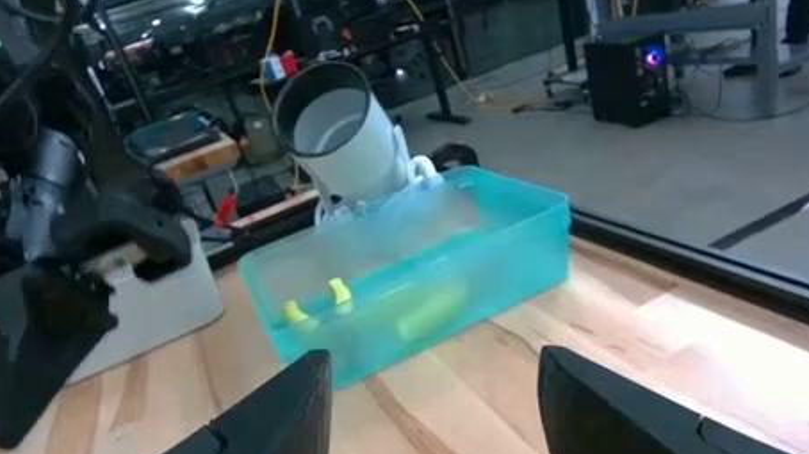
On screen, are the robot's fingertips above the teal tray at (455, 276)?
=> No.
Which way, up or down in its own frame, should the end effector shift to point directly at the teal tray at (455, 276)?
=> Down.
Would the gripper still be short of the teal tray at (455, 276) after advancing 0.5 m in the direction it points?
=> No.
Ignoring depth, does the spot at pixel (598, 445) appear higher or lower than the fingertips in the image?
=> Lower.
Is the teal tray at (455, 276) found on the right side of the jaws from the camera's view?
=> Yes.
